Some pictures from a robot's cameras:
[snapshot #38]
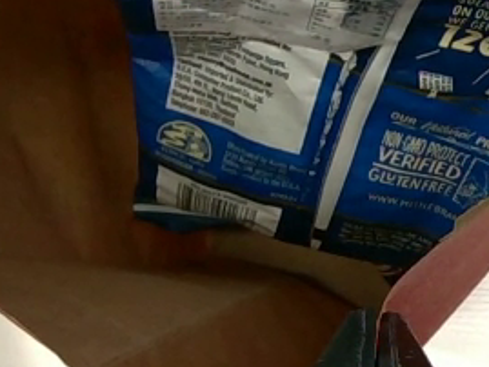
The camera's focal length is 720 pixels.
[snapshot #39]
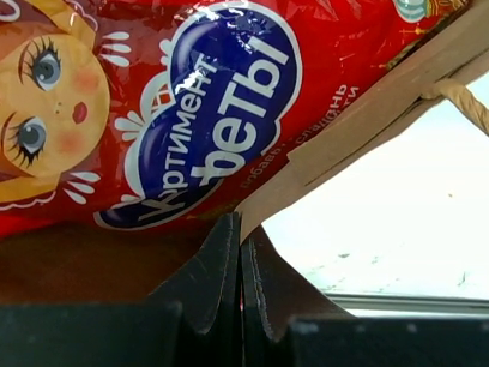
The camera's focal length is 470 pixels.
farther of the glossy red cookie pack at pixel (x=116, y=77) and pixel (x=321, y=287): pixel (x=321, y=287)
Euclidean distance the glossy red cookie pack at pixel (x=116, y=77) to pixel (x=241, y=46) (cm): 4.1
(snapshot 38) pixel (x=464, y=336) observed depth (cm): 36.5
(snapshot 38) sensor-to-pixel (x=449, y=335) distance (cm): 36.7
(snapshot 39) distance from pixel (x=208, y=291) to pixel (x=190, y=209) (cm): 8.5
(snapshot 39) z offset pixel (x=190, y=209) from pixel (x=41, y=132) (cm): 3.2
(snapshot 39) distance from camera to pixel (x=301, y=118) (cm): 16.4
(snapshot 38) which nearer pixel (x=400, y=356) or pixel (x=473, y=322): pixel (x=400, y=356)
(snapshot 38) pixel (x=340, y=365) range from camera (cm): 10.6
